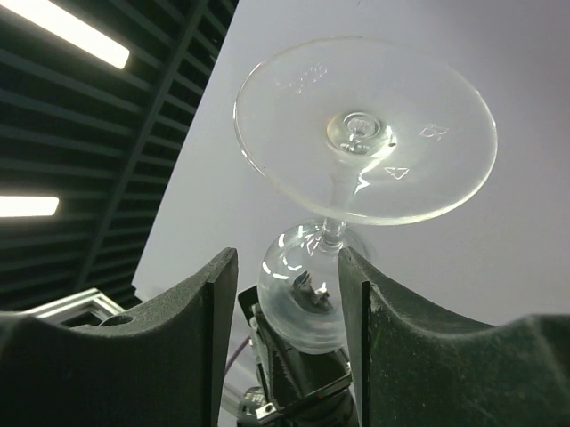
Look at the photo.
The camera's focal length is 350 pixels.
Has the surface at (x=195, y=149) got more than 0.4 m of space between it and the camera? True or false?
true
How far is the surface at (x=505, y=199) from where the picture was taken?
55.1 cm
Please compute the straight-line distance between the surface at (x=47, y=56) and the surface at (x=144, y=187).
122.3 cm
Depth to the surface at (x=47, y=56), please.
159.8 cm
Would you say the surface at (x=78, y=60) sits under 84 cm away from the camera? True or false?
false
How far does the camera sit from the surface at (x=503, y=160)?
55.0 cm
